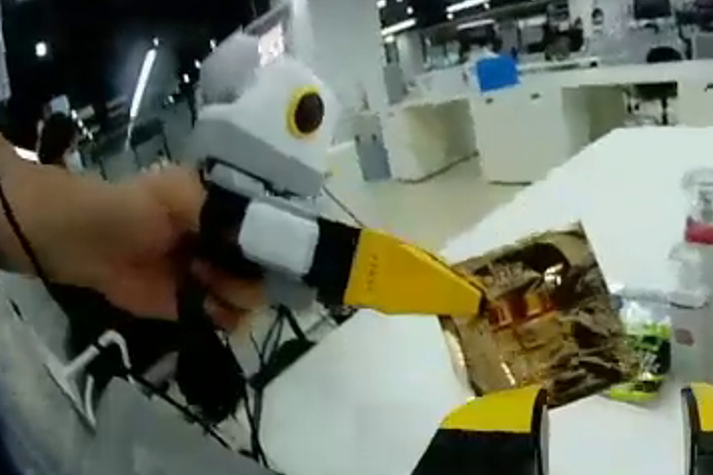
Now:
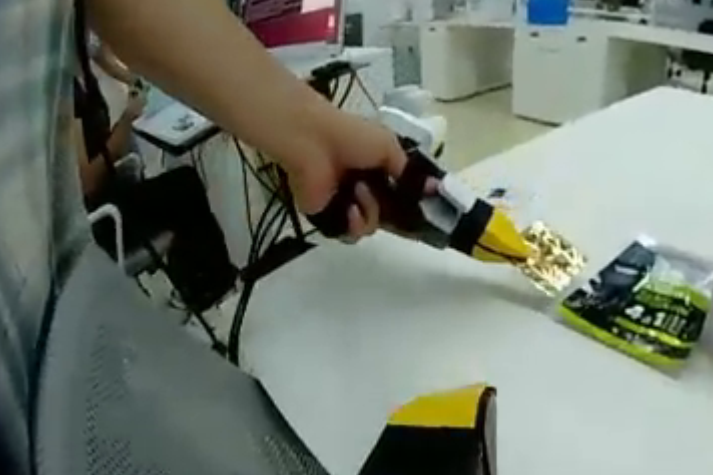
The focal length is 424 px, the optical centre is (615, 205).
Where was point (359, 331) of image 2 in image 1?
[368, 420]
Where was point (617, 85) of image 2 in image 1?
[582, 131]
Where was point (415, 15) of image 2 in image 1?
[371, 103]
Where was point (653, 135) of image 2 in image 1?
[611, 181]
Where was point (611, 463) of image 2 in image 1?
out of view
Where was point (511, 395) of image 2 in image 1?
hidden
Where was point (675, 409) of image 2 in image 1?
[657, 437]
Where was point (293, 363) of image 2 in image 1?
[315, 457]
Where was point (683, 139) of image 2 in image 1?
[640, 178]
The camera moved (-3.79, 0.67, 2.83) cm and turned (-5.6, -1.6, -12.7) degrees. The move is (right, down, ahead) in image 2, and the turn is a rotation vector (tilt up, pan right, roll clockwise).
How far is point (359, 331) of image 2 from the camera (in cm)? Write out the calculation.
In image 1: (368, 420)
Lens distortion: too large to triangulate
Estimated depth ≈ 29.6 cm
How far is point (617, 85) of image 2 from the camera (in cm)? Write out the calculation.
In image 1: (582, 131)
Lens distortion: small
With the camera's turn undone = (582, 131) rotated by (5.6, 1.6, 12.7) degrees = (615, 84)
Shift in x = 615 − 617 = -2 px, too small to triangulate
Estimated depth ≈ 286.8 cm
